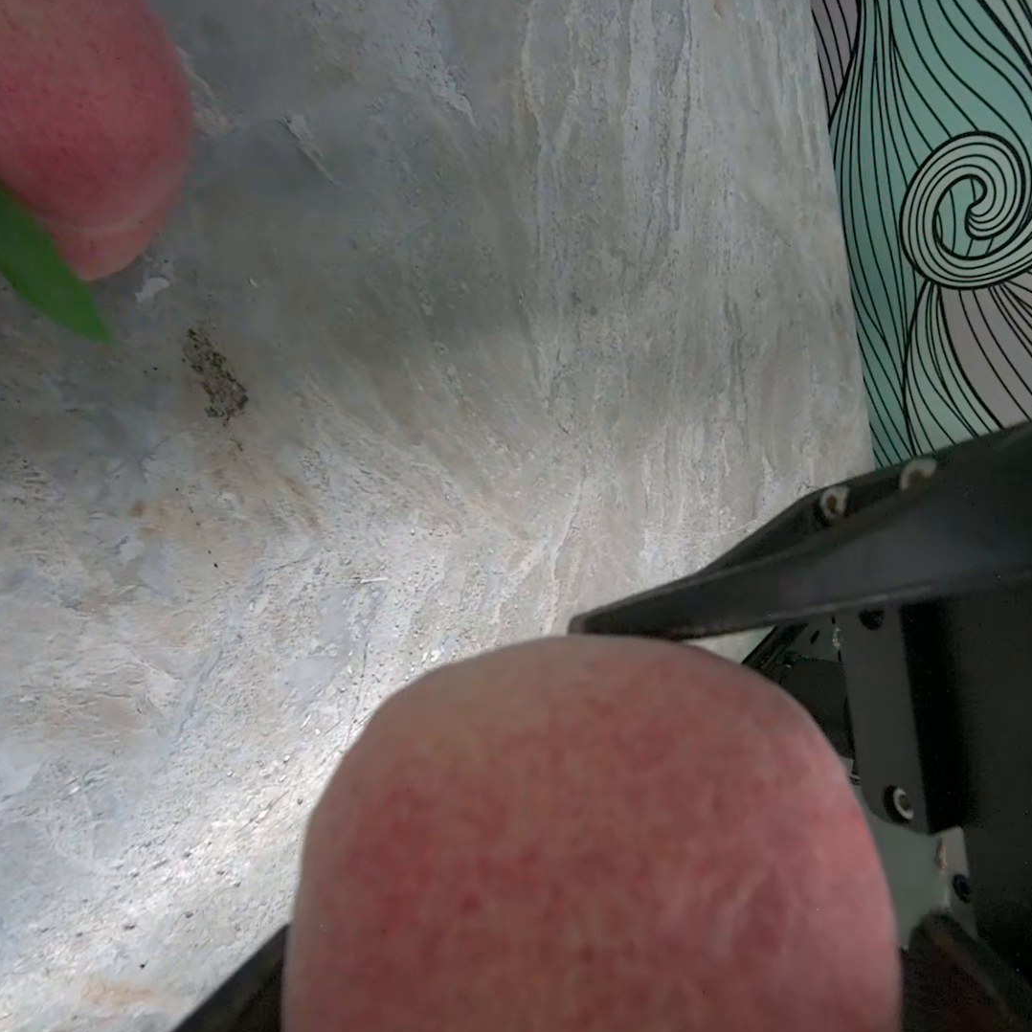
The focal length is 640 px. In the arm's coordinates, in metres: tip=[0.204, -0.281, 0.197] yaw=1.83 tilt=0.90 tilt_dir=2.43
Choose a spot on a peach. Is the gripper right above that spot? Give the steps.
Peach: at (551, 970)
Spot straight below the gripper: (225, 729)
Error right in the image ≈ -0.026 m, ignoring height (the point only appears right of the landing spot because of the viewpoint)
Error up in the image ≈ 0.014 m, ignoring height (the point only appears below the landing spot because of the viewpoint)
Image right, in the arm's axes = (cos(yaw), sin(yaw)) = (cos(1.83), sin(1.83)) = (-0.256, 0.967)
Image up, in the arm's axes = (-sin(yaw), cos(yaw)) = (-0.967, -0.256)
Move = error right × image right + error up × image up = -0.026 × (-0.256, 0.967) + 0.014 × (-0.967, -0.256) = (-0.007, -0.029) m
Target = tip + move = (0.204, -0.281) + (-0.007, -0.029) = (0.197, -0.310) m
Distance to move = √((-0.007)² + (-0.029)²) = 0.030 m
Lined up (within 0.02 m)? 0.030 ≥ 0.02, so no
